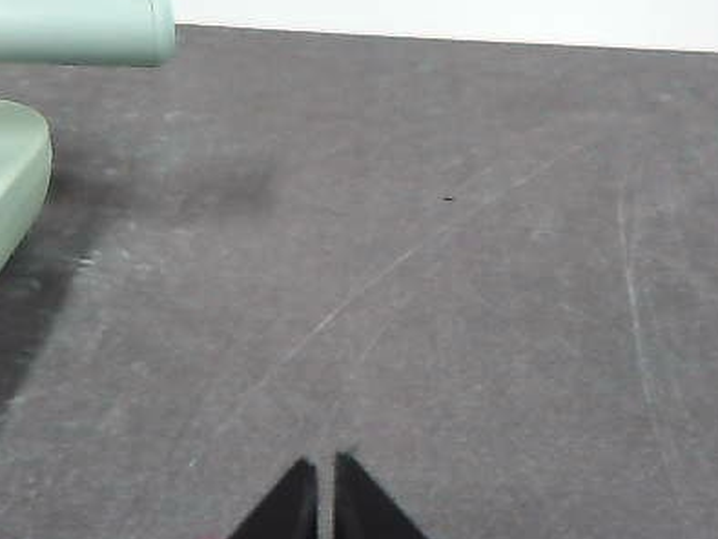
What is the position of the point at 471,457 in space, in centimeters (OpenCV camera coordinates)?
(4.0, 6.7, 29.3)

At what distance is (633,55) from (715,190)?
0.253 metres

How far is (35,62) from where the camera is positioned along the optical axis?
319 millimetres

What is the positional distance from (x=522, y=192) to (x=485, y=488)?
9.20 inches

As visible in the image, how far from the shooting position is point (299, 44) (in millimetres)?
670

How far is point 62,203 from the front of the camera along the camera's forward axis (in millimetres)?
423

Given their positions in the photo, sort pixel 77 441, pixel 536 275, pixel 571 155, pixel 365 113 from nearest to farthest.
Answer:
1. pixel 77 441
2. pixel 536 275
3. pixel 571 155
4. pixel 365 113

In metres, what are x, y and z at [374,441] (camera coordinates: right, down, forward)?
(0.006, 0.062, 0.295)

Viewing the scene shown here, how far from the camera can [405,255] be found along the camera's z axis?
0.406 meters

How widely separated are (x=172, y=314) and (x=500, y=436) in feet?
0.481

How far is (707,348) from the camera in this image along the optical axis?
361mm

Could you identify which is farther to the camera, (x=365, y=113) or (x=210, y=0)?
(x=210, y=0)

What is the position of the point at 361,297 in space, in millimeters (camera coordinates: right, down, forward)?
(1, 13, 372)

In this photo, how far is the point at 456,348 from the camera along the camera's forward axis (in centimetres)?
34.6

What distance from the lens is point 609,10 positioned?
70.1 cm

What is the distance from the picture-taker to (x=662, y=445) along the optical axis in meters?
0.308

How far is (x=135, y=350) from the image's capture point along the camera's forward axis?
327 millimetres

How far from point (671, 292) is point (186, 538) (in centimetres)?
25.9

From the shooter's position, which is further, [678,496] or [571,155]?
[571,155]

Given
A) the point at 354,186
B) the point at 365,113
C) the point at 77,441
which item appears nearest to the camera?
the point at 77,441

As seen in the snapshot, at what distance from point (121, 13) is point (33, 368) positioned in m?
0.142

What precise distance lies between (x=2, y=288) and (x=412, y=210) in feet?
0.694

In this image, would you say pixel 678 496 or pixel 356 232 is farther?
pixel 356 232
